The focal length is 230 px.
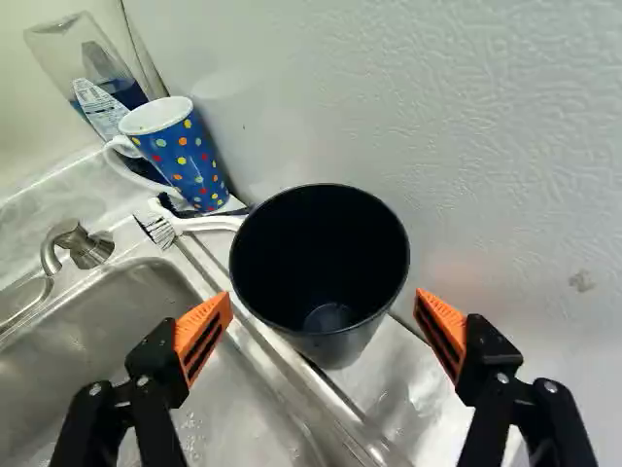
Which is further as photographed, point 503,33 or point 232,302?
point 232,302

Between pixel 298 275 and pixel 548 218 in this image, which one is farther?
pixel 298 275

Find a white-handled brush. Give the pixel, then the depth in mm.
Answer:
(206, 224), 333 mm

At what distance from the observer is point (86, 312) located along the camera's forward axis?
32.3 centimetres

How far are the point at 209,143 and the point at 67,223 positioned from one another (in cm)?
21.9

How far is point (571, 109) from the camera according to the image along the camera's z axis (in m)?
0.074

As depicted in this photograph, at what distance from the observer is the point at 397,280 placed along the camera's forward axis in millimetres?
116

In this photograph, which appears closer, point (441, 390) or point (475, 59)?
point (475, 59)

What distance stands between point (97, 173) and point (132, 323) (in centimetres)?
24.6

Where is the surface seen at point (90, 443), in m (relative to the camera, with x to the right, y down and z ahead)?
(-0.085, 0.074, 0.081)

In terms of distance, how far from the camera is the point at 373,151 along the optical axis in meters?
0.142

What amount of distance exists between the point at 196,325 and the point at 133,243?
30.9 centimetres

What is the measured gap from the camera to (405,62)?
0.100 metres

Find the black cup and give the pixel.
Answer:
(355, 344)

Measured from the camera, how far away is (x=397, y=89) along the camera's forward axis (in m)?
0.110

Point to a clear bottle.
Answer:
(92, 73)

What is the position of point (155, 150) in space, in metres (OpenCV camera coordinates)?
(-0.195, -0.110, 0.273)

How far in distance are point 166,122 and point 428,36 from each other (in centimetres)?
28.1

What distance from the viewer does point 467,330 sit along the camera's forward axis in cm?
11.5

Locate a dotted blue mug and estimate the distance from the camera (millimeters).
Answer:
(186, 157), 294 millimeters

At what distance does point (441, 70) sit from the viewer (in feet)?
0.306
